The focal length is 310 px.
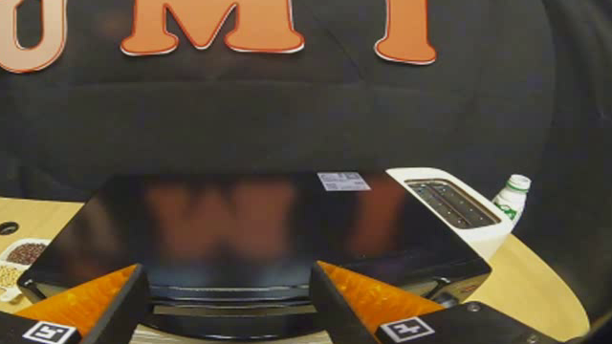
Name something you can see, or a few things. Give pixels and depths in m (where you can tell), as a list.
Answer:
- white bottle [511, 197]
- white slot toaster [455, 208]: 0.406 m
- black toaster oven [240, 227]: 0.256 m
- silver handle bar [230, 310]: 0.171 m
- white divided dish [18, 262]: 0.323 m

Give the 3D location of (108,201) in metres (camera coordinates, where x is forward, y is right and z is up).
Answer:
(0.268, -0.196, -0.036)

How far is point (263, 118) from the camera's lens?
660 mm

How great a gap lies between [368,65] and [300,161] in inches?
11.57

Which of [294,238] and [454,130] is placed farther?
[454,130]

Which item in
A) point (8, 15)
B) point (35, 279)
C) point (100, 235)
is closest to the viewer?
point (35, 279)

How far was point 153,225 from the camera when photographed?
24.3 centimetres

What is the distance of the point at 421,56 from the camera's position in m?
0.667

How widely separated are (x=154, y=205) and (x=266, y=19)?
1.626ft

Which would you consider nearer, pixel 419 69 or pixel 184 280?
pixel 184 280

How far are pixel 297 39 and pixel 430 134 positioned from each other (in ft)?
1.388

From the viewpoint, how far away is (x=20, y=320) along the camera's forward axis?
5.6 centimetres

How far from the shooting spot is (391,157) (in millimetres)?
763

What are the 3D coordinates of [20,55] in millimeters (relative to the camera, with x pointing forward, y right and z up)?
(464, -663, 331)

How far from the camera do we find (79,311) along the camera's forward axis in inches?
3.25

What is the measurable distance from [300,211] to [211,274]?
12.0 centimetres

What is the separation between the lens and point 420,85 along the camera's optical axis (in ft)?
2.283

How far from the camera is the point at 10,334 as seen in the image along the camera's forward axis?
0.047 meters
